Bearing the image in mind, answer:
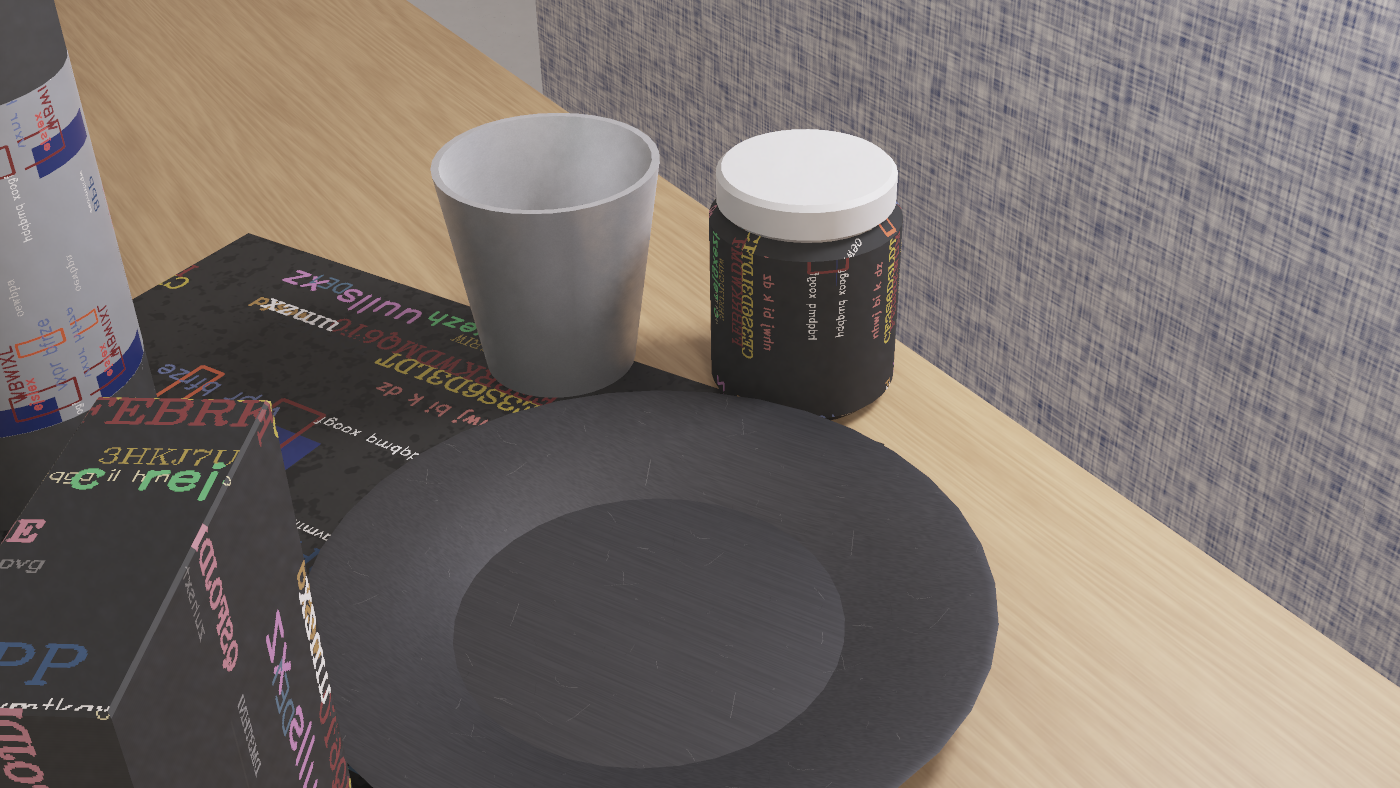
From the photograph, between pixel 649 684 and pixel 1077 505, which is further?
pixel 1077 505

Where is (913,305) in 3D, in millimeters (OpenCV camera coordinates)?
(153, -63, 1117)

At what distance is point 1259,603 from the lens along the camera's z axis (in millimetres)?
514

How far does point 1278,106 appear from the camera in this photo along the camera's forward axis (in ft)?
2.599

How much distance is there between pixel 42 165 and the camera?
0.502 m

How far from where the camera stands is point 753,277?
56.6 cm

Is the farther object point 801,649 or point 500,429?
point 500,429

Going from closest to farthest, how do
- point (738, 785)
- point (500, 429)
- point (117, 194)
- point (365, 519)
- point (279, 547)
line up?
point (279, 547) < point (738, 785) < point (365, 519) < point (500, 429) < point (117, 194)

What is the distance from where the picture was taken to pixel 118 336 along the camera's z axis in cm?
55.4

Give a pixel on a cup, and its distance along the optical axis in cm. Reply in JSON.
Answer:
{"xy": [552, 261], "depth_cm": 57.4}

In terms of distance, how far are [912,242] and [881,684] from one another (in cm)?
65.8

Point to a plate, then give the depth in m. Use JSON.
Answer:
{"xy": [653, 604], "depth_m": 0.513}

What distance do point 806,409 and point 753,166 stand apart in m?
0.093

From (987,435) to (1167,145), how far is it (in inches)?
13.54

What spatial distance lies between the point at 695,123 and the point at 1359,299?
0.633 meters

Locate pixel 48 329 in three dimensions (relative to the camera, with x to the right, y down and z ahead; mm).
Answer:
(-219, -22, 524)

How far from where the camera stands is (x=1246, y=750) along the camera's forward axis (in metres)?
0.462

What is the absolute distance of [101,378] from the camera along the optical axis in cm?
54.9

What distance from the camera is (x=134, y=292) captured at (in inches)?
27.37
